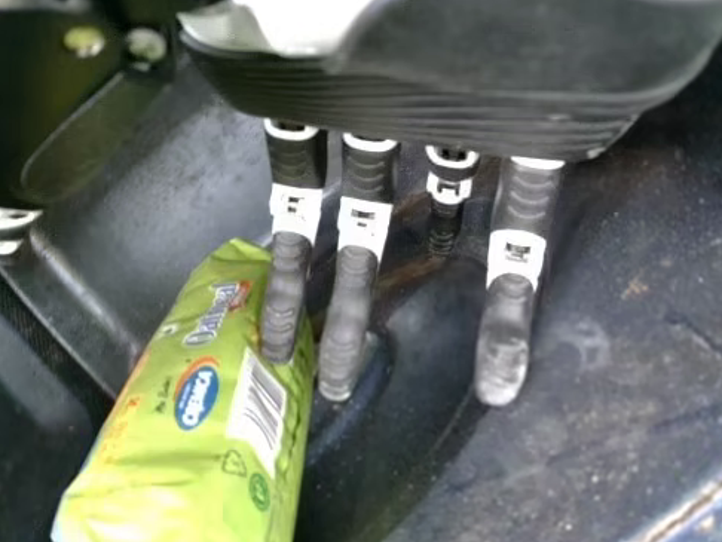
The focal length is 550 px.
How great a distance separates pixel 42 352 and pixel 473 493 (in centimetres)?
28.6

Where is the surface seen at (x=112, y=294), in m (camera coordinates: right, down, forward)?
(-0.152, 0.015, 0.313)

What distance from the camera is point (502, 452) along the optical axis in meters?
0.10

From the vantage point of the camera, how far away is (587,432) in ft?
0.29

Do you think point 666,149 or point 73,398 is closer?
point 666,149

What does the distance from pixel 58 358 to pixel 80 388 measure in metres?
0.02

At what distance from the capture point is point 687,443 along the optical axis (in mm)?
72

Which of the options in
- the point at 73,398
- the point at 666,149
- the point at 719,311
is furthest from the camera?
the point at 73,398

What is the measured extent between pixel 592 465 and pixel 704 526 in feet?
0.07

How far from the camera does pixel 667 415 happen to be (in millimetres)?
79

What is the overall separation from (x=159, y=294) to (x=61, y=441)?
103mm

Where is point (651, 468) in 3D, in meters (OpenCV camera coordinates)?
(0.045, 0.031, 0.074)

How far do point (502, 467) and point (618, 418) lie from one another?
0.080 feet

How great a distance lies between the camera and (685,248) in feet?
0.35

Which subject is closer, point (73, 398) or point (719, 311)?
point (719, 311)

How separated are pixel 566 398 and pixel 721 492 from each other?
4.0cm

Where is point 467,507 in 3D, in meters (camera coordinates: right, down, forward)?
(0.019, 0.045, 0.096)

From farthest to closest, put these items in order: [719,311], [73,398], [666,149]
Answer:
[73,398]
[666,149]
[719,311]

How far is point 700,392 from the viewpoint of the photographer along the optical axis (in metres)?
0.08

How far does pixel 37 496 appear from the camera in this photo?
0.752ft

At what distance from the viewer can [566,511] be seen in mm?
79

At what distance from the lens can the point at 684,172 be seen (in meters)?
0.13
